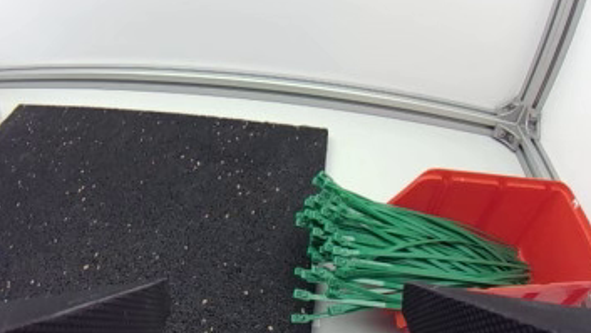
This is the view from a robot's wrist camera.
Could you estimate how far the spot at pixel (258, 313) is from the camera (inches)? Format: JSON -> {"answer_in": 14.0}
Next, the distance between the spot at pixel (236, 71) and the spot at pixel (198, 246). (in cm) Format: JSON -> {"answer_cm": 36.9}
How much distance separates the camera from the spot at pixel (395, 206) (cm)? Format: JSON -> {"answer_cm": 38.7}
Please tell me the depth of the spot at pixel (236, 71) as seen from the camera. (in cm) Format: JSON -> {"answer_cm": 66.9}
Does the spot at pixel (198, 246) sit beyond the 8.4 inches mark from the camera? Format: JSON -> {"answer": true}
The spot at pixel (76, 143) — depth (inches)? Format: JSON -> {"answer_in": 20.8}
